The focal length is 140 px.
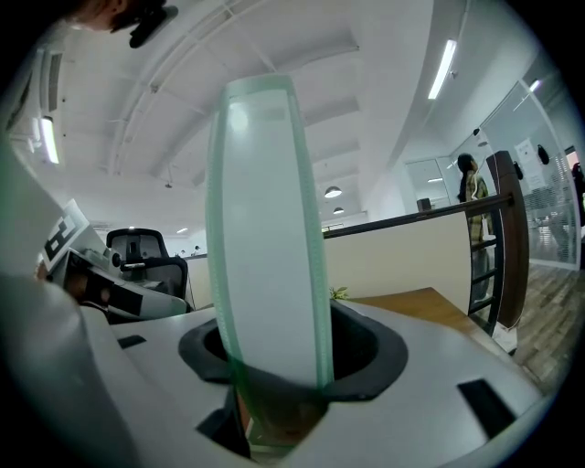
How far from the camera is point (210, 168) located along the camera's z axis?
0.061 meters

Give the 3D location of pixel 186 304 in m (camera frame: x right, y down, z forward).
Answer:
(-0.109, 0.076, 0.113)

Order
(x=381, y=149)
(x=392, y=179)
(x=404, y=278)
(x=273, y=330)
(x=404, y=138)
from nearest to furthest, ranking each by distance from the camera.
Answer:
(x=273, y=330)
(x=404, y=278)
(x=404, y=138)
(x=381, y=149)
(x=392, y=179)

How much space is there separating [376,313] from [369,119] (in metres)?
3.293

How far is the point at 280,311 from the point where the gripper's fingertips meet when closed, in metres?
0.054

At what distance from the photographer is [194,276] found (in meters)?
0.930

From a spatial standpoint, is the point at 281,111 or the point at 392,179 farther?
the point at 392,179

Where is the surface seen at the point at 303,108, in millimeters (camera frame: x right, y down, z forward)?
(224, -2549, 2275)

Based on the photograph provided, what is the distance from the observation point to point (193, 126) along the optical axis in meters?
2.045

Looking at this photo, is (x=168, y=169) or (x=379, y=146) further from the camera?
(x=168, y=169)

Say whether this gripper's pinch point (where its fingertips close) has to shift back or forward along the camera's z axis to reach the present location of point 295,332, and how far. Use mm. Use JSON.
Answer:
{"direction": "back", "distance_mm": 52}

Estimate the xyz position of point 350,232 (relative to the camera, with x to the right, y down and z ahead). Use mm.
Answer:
(242, 2, 546)

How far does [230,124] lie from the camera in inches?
2.44

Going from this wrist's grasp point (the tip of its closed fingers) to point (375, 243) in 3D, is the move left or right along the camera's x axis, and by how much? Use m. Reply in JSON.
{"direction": "right", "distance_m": 0.329}

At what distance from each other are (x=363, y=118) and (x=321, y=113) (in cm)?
91.1

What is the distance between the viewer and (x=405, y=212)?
2310mm

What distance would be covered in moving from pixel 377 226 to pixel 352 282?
24.9 cm

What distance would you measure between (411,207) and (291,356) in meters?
3.232

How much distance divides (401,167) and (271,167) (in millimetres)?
3496

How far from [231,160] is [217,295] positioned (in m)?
0.065

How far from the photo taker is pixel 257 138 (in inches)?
2.41

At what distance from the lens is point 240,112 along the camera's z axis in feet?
0.206

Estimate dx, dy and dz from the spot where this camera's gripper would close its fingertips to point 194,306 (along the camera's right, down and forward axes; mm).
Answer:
(-808, 569, 821)

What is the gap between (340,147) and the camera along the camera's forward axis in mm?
3365

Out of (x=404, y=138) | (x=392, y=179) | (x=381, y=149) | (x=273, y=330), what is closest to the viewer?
(x=273, y=330)

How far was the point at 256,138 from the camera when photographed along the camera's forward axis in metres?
0.061

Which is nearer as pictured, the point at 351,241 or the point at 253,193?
the point at 253,193
